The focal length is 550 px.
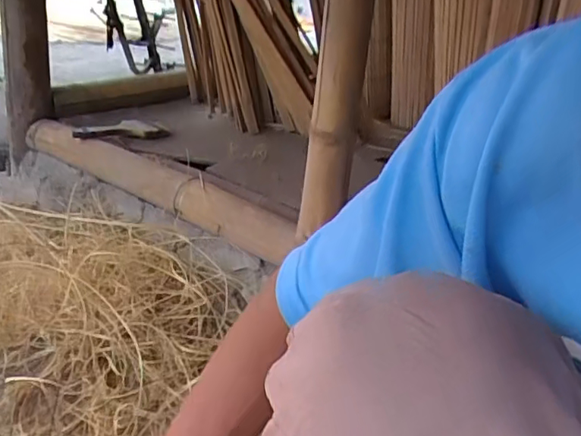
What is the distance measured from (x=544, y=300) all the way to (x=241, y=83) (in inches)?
53.28

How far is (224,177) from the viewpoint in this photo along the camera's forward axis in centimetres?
109.1

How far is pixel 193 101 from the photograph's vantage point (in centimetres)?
157.8

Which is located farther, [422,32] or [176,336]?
[422,32]

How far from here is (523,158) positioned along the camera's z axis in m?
0.239

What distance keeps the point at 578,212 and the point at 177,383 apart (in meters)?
0.631

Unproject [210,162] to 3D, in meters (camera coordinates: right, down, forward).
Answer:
(-0.165, -0.114, 1.130)

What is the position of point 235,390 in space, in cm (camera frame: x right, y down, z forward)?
(-4.2, 13.1, 41.5)

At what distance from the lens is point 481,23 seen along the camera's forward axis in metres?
1.182

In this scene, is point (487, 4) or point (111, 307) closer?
point (111, 307)

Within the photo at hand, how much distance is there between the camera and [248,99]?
150.4 centimetres

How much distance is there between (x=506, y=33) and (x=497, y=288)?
974mm

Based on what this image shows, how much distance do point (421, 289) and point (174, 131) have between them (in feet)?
3.780

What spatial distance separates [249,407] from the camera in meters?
0.411

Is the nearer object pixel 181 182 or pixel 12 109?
pixel 181 182

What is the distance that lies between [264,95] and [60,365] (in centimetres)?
88.5

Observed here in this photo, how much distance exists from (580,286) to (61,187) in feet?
3.686

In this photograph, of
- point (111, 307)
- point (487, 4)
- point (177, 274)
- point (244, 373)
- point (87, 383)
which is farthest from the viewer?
point (487, 4)

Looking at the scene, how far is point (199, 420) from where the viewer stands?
416 mm

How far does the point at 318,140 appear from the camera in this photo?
0.785m

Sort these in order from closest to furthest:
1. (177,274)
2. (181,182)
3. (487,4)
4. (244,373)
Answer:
(244,373) < (177,274) < (181,182) < (487,4)

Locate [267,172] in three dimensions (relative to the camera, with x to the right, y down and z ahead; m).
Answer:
(-0.047, -0.094, 1.122)

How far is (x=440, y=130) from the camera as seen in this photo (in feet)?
0.911
